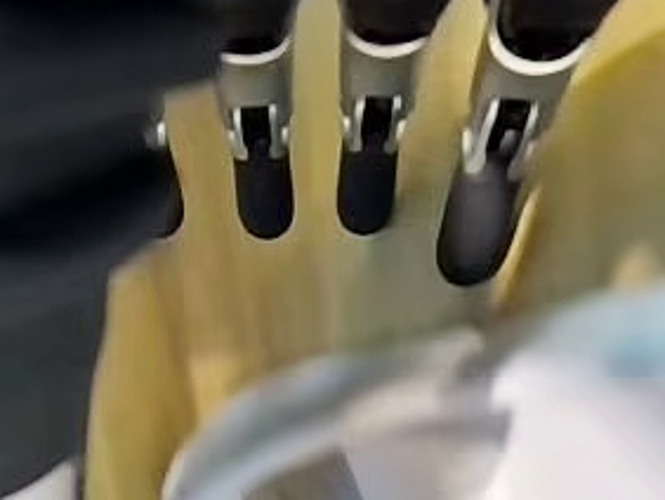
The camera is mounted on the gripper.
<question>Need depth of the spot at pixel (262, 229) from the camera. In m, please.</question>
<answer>approx. 0.172 m</answer>
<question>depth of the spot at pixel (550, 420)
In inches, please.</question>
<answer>approx. 4.9 in</answer>
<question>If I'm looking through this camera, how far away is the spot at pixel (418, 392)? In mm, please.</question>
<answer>approx. 139 mm</answer>
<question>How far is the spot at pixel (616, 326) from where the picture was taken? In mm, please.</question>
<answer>approx. 121 mm</answer>
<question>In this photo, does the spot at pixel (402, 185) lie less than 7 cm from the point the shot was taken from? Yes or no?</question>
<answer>no</answer>
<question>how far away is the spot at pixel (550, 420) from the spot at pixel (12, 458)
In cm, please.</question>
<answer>approx. 9.6 cm</answer>
